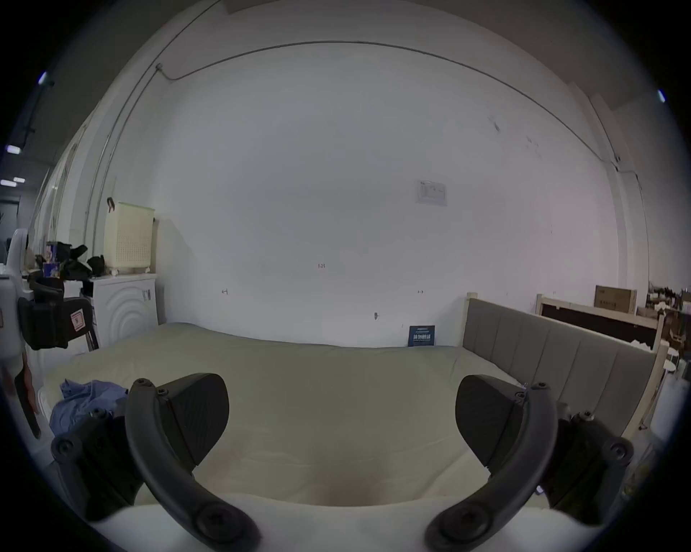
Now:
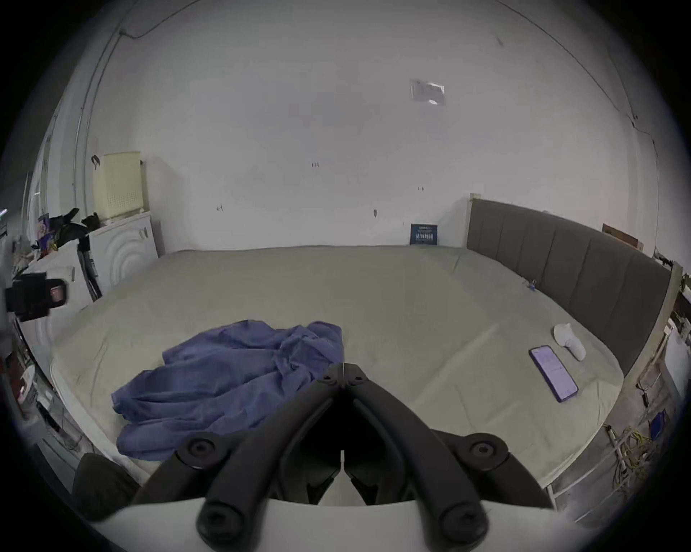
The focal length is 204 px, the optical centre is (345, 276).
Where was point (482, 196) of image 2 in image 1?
[478, 295]
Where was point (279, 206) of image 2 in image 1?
[283, 302]
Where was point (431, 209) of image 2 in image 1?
[430, 310]
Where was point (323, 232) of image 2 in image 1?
[324, 331]
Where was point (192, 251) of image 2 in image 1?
[192, 327]
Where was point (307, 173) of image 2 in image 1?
[313, 273]
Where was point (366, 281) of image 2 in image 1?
[366, 395]
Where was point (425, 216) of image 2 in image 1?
[424, 317]
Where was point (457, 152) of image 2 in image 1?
[456, 252]
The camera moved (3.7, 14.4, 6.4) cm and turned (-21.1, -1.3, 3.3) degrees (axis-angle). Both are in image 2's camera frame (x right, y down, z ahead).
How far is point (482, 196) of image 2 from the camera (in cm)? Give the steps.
Match in image 1: (478, 295)
Lens distortion: too large to triangulate
Estimated depth: about 106.6 cm
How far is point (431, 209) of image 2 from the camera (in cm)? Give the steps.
Match in image 1: (430, 310)
Lens distortion: too large to triangulate
Estimated depth: about 112.2 cm
